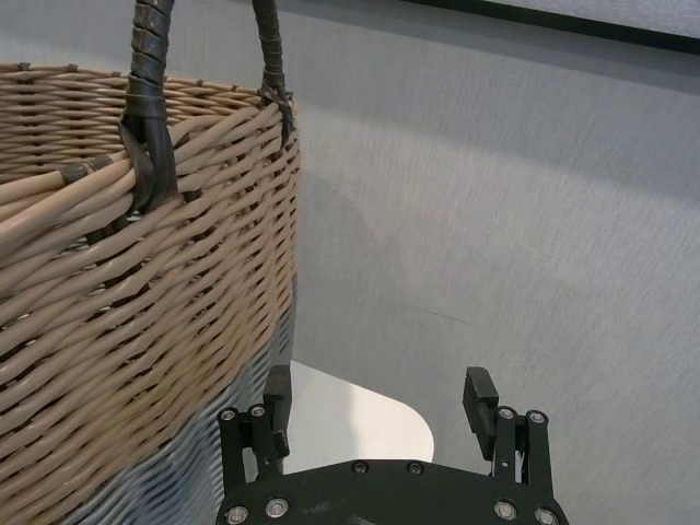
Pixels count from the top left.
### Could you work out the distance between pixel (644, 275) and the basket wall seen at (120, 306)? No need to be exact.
about 53 cm

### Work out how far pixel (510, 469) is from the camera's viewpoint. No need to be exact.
about 12 cm

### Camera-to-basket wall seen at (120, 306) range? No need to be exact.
about 15 cm

